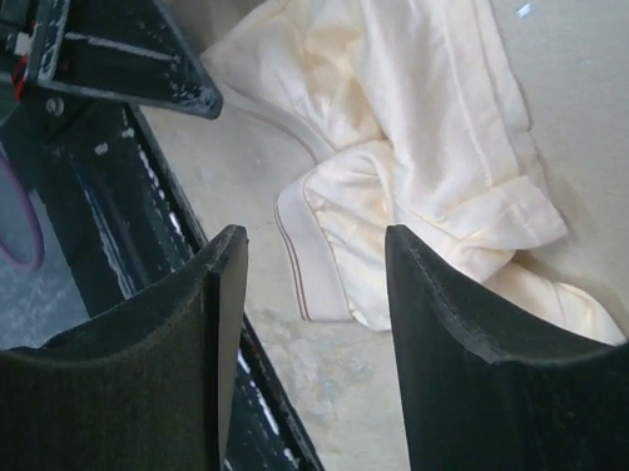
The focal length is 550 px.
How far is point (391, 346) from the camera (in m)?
0.296
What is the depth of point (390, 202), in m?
0.268
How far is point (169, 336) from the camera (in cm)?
7.5
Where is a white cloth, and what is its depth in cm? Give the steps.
Position in the image: (365, 63)
Edge pixels: (278, 201), (524, 107)
Size in pixels = √((524 − 278)² + (201 − 107)²) = 263 px
Actual size ≈ 14.0 cm
Depth = focal length × actual size ÷ size in pixels = 550 × 14.0 ÷ 263 = 29.3 cm
